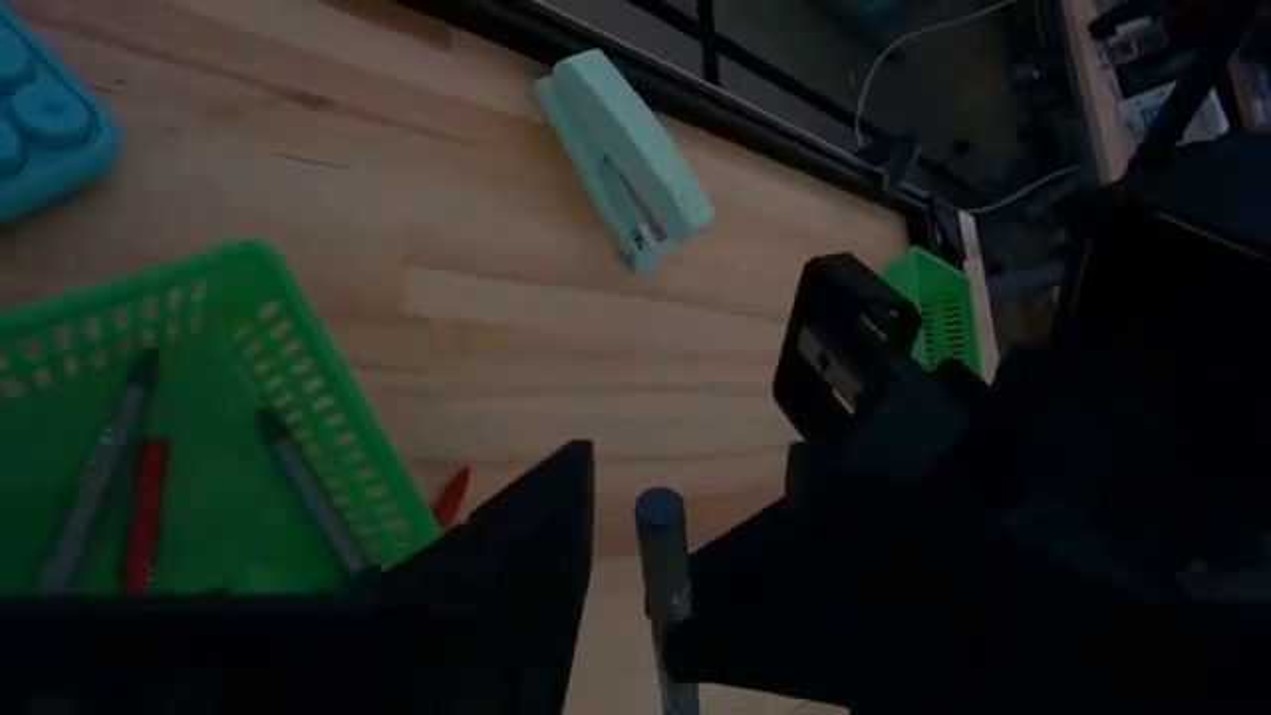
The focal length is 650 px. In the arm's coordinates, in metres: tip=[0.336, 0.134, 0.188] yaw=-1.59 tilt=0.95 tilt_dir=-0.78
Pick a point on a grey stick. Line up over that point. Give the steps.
Grey stick: pixel (660, 505)
Where the gripper would land: (320, 515)
Error right in the picture ≈ -0.013 m (as if seen from straight overhead; perspective puts the point's pixel right of the landing spot)
Error up in the picture ≈ -0.005 m
Picture right, in the arm's axes = (cos(yaw), sin(yaw)) = (cos(-1.59), sin(-1.59)) = (-0.019, -1.000)
Picture up, in the arm's axes = (-sin(yaw), cos(yaw)) = (1.000, -0.019)
Move = error right · picture right + error up · picture up = -0.013 · (-0.019, -1.000) + (-0.005) · (1.000, -0.019) = (-0.005, 0.013) m
Target = tip + move = (0.336, 0.134) + (-0.005, 0.013) = (0.331, 0.147) m
Length of the move = √((-0.005)² + 0.013²) = 0.014 m
Lined up already (within 0.02 m)? 0.014 < 0.02, so yes
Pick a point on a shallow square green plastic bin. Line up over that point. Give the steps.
Shallow square green plastic bin: pixel (213, 308)
Where the gripper would land: (320, 515)
Error right in the picture ≈ -0.048 m
Error up in the picture ≈ 0.066 m
Picture right, in the arm's axes = (cos(yaw), sin(yaw)) = (cos(-1.59), sin(-1.59)) = (-0.019, -1.000)
Picture up, in the arm's axes = (-sin(yaw), cos(yaw)) = (1.000, -0.019)
Move = error right · picture right + error up · picture up = -0.048 · (-0.019, -1.000) + 0.066 · (1.000, -0.019) = (0.067, 0.047) m
Target = tip + move = (0.336, 0.134) + (0.067, 0.047) = (0.403, 0.181) m
Length of the move = √(0.067² + 0.047²) = 0.082 m
Lined up already (within 0.02 m)? 0.082 ≥ 0.02, so no
